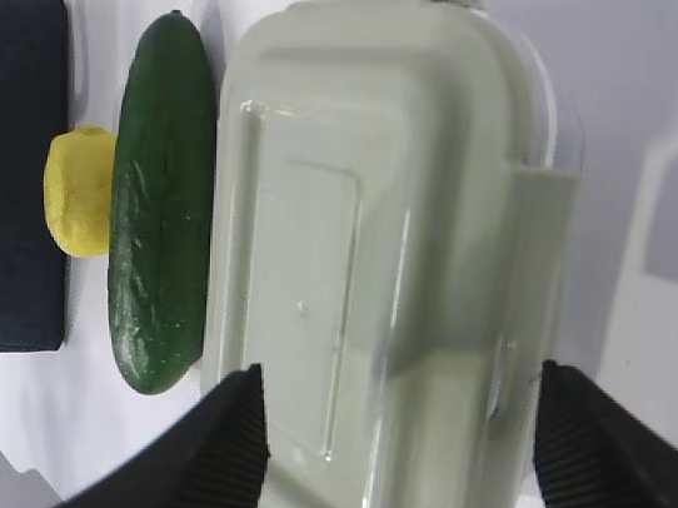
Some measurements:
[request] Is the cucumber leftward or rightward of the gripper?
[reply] left
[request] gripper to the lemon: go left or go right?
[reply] left
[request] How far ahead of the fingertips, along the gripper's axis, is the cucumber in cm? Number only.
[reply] 15.8
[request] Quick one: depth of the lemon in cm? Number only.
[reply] 31.1
